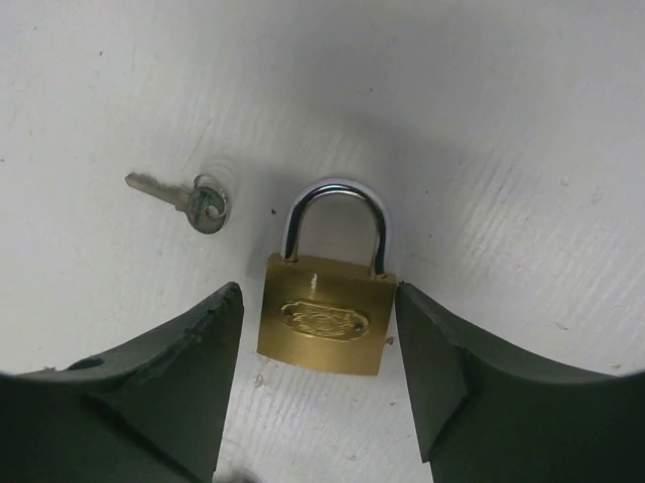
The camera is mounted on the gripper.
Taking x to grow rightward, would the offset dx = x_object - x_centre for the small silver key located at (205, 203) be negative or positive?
negative
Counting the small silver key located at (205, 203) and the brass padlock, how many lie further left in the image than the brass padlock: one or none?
one
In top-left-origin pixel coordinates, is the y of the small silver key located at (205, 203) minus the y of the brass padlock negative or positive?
negative
